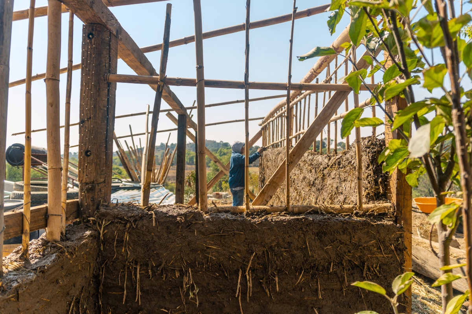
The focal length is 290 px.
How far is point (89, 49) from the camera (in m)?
2.576
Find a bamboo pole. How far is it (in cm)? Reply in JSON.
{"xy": [68, 124], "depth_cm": 242.7}
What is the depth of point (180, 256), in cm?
254.0
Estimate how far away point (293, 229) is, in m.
2.578
